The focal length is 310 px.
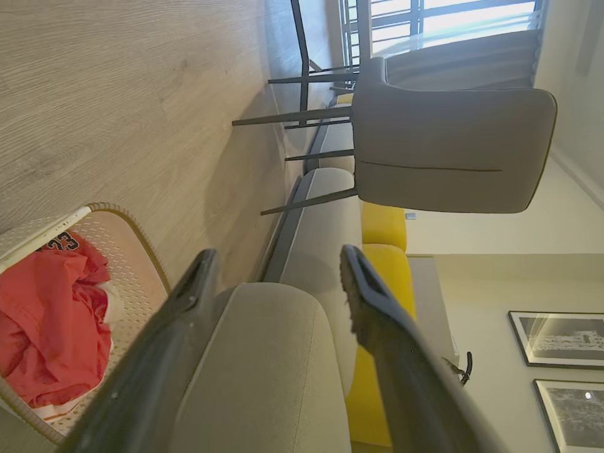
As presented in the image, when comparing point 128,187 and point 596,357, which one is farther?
point 596,357

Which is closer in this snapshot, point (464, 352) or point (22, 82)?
point (22, 82)

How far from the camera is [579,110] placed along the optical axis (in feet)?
9.953

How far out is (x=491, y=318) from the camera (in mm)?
2432

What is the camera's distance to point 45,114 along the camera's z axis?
17.27 inches

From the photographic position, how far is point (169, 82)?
73.2 cm

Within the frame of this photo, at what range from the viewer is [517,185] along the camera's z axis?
2.972 feet

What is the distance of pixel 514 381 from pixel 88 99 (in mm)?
2674

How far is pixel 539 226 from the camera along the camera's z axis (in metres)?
2.705

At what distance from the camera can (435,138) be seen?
92.0 cm

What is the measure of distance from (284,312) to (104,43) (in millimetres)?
669

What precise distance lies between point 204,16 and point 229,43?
6.22 inches

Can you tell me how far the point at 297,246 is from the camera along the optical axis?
1331 millimetres

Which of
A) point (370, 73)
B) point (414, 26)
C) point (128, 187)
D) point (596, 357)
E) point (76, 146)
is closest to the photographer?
point (76, 146)

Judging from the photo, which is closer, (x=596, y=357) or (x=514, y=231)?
(x=596, y=357)

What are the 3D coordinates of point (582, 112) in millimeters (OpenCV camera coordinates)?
(2781, -1123, 2991)

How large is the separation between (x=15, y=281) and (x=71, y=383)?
0.547 feet

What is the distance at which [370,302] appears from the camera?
8.6cm

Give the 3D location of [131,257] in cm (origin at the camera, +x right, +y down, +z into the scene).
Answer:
(-26.5, 4.8, 46.4)

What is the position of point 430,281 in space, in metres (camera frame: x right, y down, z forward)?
(1.027, 0.437, 2.508)

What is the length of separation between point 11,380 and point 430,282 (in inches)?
101.01

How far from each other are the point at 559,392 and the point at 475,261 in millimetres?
1041

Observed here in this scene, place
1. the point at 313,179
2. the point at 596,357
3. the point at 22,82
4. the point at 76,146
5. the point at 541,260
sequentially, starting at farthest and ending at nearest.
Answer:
the point at 541,260, the point at 596,357, the point at 313,179, the point at 76,146, the point at 22,82
